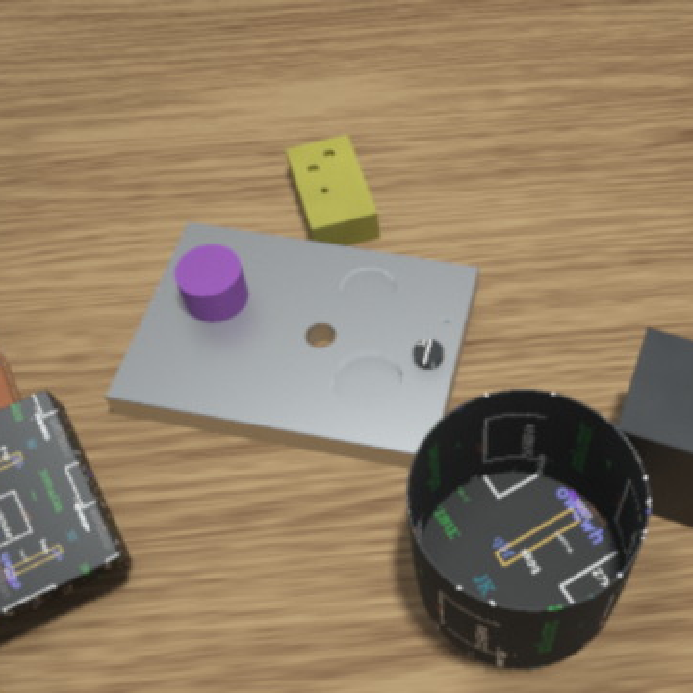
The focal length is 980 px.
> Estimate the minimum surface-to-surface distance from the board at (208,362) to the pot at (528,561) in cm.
1.7 cm.
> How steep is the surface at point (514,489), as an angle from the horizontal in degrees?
0 deg.
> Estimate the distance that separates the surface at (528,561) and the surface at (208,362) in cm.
22.3 cm.
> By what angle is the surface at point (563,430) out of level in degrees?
90 deg.
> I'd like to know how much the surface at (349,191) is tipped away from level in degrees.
0 deg.
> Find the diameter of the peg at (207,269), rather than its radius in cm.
4.0 cm.
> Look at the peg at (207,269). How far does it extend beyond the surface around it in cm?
2.7 cm.
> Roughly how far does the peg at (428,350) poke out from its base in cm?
0.8 cm.
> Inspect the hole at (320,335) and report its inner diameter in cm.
1.9 cm.
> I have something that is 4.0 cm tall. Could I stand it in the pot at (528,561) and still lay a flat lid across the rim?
Yes.
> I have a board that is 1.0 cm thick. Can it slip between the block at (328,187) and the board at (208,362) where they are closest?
No.
